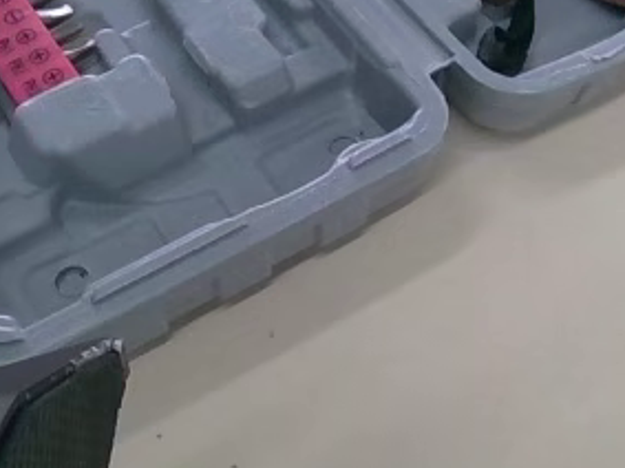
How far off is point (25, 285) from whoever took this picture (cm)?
18.7 centimeters
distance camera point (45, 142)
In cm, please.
19.7 centimeters
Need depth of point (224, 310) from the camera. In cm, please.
19.4 centimeters
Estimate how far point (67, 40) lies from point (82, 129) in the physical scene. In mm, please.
34 millimeters
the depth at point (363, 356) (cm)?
18.4 centimeters
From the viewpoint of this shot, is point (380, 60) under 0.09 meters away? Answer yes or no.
no
